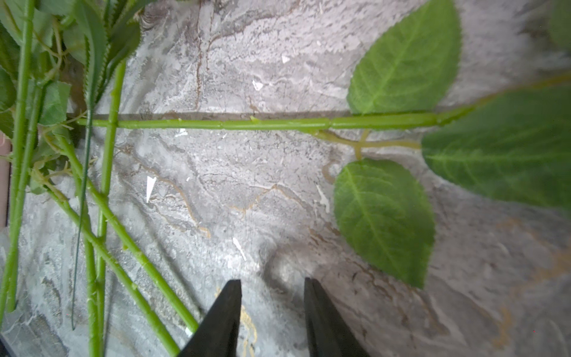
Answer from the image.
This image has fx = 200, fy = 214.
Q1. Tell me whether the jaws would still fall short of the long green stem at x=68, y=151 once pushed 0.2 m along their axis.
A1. nope

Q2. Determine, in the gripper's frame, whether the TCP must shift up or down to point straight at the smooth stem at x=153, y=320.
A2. down

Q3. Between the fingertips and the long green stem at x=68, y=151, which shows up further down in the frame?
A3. the fingertips

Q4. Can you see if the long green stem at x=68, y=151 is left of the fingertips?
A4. yep

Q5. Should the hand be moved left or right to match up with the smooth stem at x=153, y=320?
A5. left

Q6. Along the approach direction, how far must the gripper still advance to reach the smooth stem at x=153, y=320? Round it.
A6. about 1 cm

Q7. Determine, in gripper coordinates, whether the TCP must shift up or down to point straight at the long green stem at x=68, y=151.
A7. up

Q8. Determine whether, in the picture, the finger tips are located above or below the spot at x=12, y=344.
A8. above

